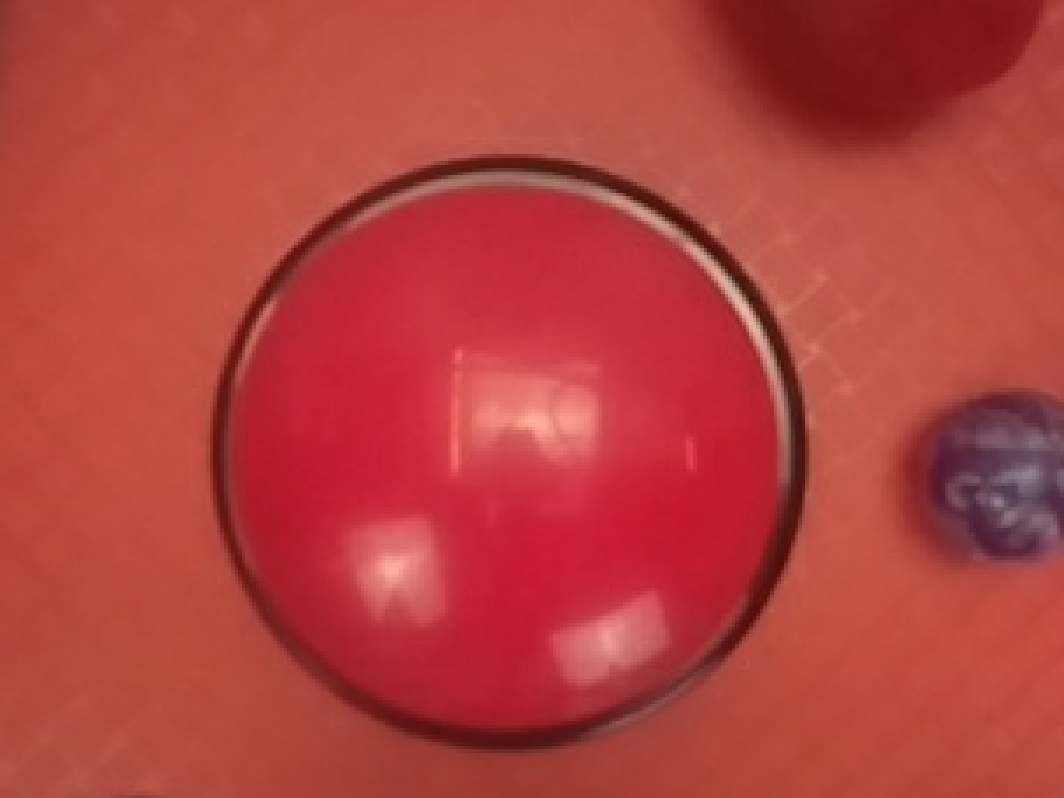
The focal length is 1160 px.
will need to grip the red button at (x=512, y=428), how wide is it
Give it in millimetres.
76 millimetres
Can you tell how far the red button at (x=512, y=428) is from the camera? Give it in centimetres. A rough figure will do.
14 centimetres
